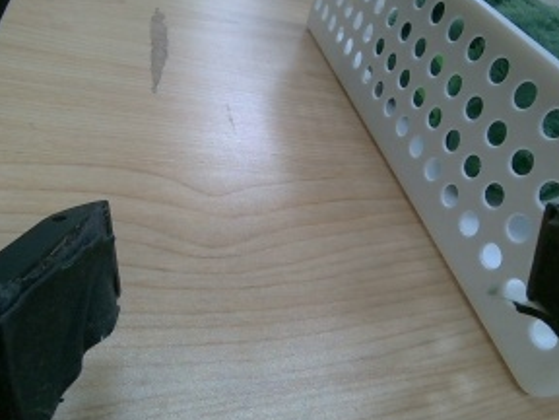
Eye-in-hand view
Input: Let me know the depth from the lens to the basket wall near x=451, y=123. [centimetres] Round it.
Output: 18cm
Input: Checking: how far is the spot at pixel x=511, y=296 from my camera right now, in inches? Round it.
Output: 6in
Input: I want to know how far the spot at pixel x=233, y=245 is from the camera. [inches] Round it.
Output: 6in
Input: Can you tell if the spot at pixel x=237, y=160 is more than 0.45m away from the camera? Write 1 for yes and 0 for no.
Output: 0
